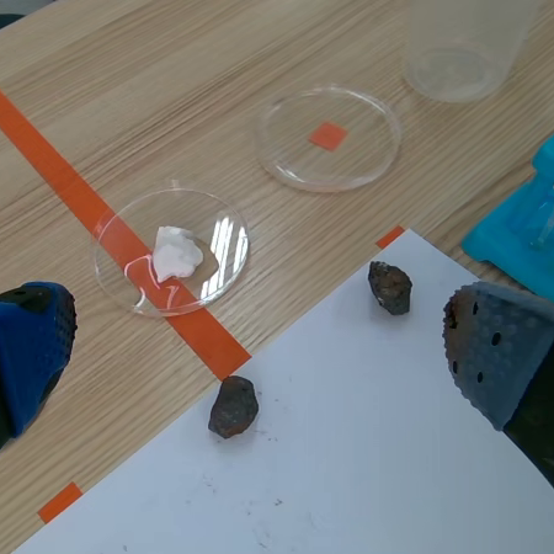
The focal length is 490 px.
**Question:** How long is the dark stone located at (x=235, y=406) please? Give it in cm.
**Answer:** About 2.8 centimetres, I think.

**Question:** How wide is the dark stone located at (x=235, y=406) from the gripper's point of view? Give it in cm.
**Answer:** Around 1.9 centimetres, I'd say.

